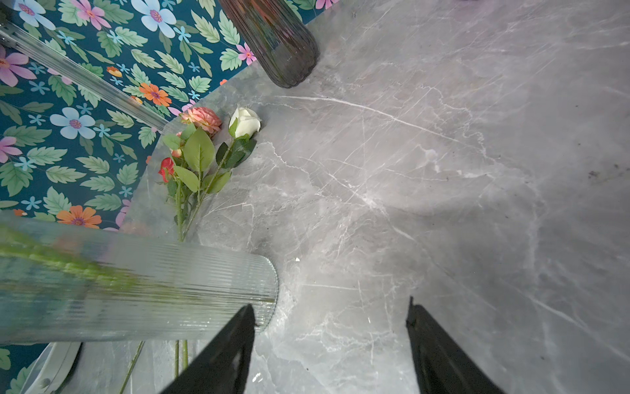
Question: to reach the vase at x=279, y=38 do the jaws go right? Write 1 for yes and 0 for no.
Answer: 0

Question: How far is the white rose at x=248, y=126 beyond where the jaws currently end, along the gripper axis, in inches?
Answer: 13.1 in from the fingertips.

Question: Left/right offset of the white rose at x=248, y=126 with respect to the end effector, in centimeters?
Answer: Should be 13.8 cm left.

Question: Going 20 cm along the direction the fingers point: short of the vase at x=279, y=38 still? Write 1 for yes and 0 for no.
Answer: 1

